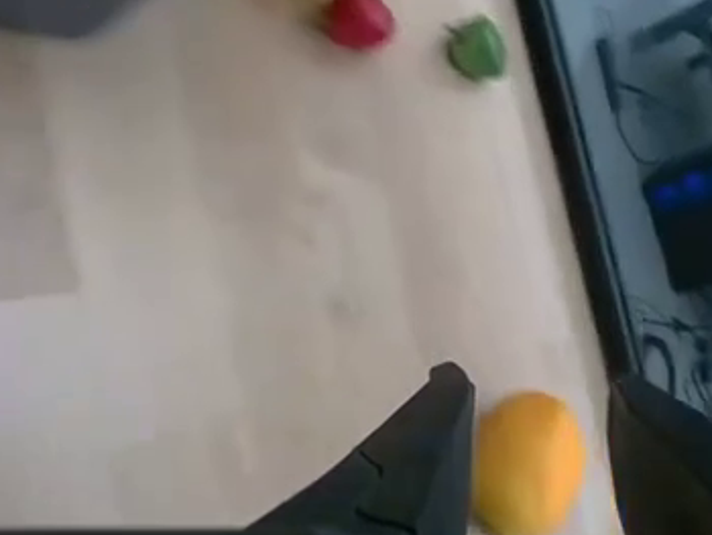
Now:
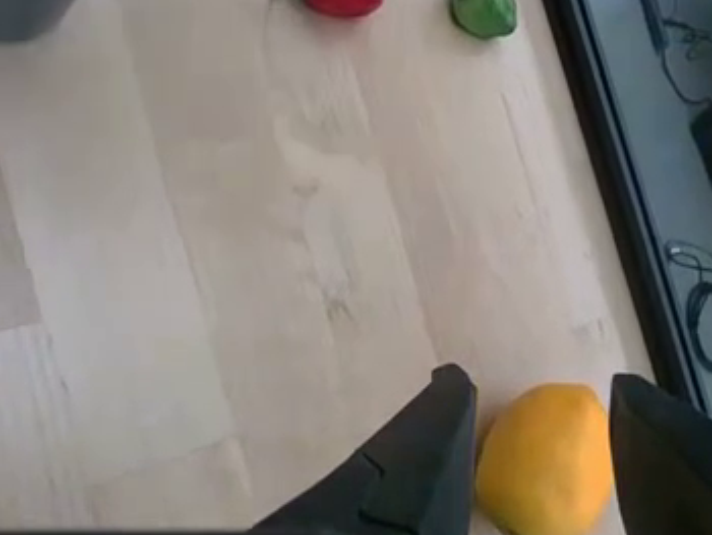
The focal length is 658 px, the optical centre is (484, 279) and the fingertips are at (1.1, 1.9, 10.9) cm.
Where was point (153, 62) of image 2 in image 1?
[191, 70]
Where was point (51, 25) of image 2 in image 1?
[108, 25]
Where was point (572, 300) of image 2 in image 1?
[543, 321]
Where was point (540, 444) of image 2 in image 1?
[515, 444]
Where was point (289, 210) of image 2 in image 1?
[302, 215]
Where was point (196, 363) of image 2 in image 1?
[213, 347]
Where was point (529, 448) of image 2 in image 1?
[506, 447]
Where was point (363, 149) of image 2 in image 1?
[367, 168]
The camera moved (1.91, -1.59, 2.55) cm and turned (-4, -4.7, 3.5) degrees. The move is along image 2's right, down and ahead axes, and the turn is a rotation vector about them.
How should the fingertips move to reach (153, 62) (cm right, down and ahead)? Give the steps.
Same point in image 1: (191, 70)
Lens distortion: small
Without the rotation = (191, 70) rotated by (4, 4.7, -3.5) degrees = (234, 43)
Disparity in x = 234 - 153 = 81 px
Pixels from centre = 234 - 484 = -250 px
Depth = (focal length * move right - pixels from centre * move ahead) / disparity = (658 * 1.91 - (-250) * 2.55) / 81 = (1256.78 - (-637.5)) / 81 = 1894.28 / 81 = 23.4 cm
Right of the camera ≈ -11.9 cm
Down from the camera ≈ -7.8 cm
From the fingertips = (right, down, depth) - fingertips = (-11.9, -7.8, 23.4) - (1.1, 1.9, 10.9) = (-13.0, -9.7, 12.5) cm
Is that point where the fingertips would close? no
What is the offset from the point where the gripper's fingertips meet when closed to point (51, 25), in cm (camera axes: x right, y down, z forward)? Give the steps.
Same point in image 1: (108, 25)
Lens distortion: small
Without the rotation = (108, 25) rotated by (4, 4.7, -3.5) degrees = (152, 5)
Disparity in x = 152 - 51 = 101 px
Pixels from centre = 152 - 484 = -332 px
Depth = (focal length * move right - pixels from centre * move ahead) / disparity = (658 * 1.91 - (-332) * 2.55) / 101 = (1256.78 - (-846.6)) / 101 = 2103.38 / 101 = 20.8 cm
Right of the camera ≈ -13.8 cm
Down from the camera ≈ -8.2 cm
From the fingertips = (right, down, depth) - fingertips = (-13.8, -8.2, 20.8) - (1.1, 1.9, 10.9) = (-14.9, -10.1, 9.9) cm
Is that point where the fingertips would close? no
